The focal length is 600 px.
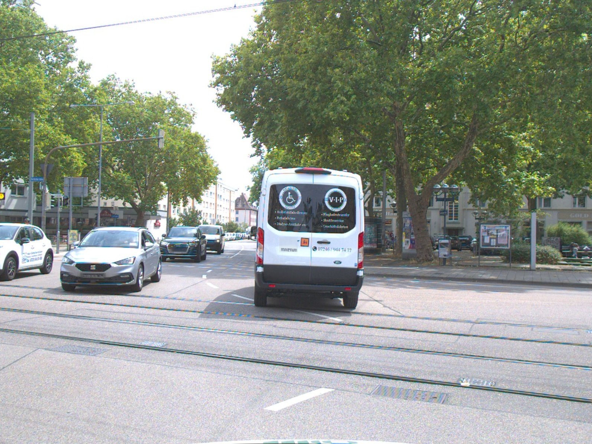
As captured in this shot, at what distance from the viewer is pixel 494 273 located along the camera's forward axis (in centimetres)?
2385

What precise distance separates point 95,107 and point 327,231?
44893mm

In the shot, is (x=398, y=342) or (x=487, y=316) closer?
(x=398, y=342)

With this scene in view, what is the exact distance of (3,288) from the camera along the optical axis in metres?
13.9

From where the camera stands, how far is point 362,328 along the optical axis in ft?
30.0

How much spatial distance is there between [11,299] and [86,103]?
1582 inches

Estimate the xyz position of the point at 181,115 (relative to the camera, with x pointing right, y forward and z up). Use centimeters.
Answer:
(-1420, 7392, 1264)

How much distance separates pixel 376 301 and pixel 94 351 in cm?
735

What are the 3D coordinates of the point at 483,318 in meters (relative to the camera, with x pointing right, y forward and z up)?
(3.31, 10.68, -1.62)

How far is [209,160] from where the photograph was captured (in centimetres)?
7594

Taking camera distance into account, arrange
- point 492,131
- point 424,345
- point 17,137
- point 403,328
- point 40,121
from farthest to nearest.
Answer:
1. point 40,121
2. point 17,137
3. point 492,131
4. point 403,328
5. point 424,345

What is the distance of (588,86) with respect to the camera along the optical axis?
2404 centimetres

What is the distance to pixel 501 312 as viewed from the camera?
1142cm

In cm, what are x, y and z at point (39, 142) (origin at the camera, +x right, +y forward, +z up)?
(-2036, 4688, 604)

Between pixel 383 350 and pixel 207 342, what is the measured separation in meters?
2.27

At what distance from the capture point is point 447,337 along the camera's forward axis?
8.56m

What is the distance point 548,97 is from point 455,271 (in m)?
11.6

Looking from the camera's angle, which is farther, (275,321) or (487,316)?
(487,316)

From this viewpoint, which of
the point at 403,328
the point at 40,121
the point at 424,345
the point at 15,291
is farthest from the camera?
the point at 40,121

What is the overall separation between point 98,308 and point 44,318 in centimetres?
124

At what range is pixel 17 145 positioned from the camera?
43308mm

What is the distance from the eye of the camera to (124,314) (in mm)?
10169

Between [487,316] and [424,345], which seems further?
[487,316]
